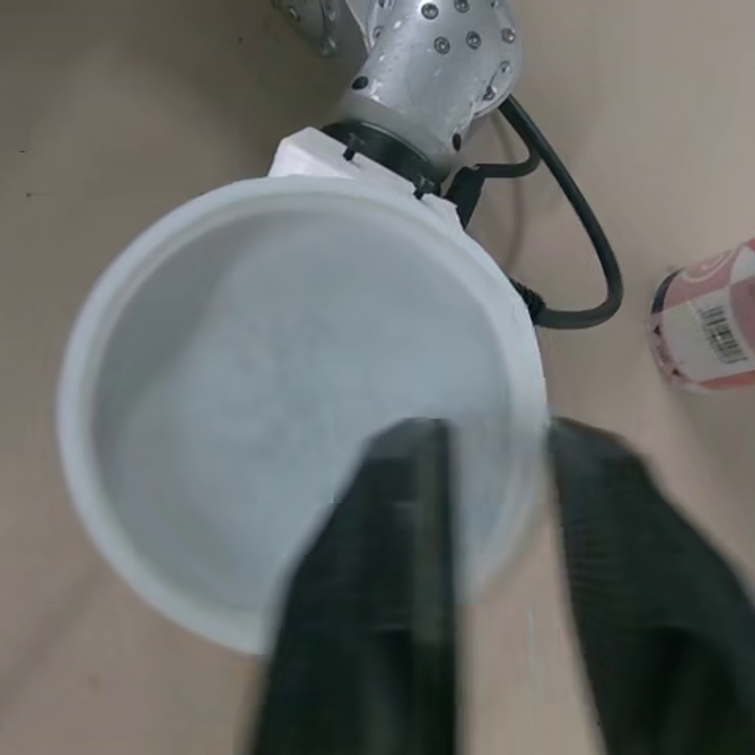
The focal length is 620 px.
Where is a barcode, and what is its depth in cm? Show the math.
Position in the image: (722, 338)
Edge pixels: (708, 309), (734, 363)
Size in the image = sqrt((734 - 708)^2 + (363 - 309)^2) = 60 px
Real size ≈ 2.6 cm
Depth = focal length * real size / size in the image = 620 * 2.6 / 60 = 26.9 cm
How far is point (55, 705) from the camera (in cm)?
18.6
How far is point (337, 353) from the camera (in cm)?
11.1
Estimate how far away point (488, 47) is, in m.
0.21
